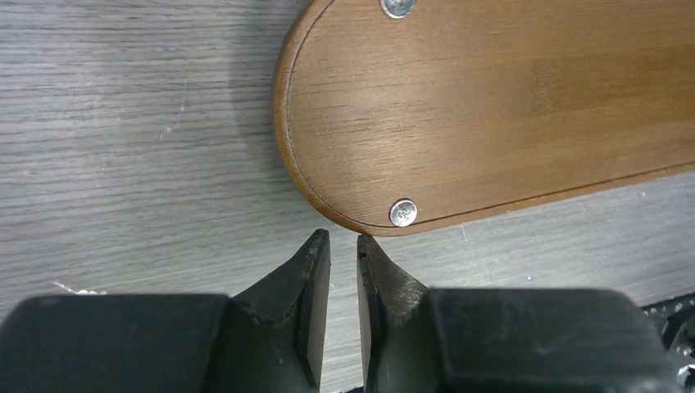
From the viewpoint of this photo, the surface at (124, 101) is 4.8 inches away.
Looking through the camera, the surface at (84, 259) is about 5.4 inches away.
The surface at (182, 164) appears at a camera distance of 5.3 inches.
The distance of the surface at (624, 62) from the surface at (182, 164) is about 7.3 inches.
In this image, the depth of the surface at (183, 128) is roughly 5.1 inches.
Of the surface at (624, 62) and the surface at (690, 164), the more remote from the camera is the surface at (690, 164).
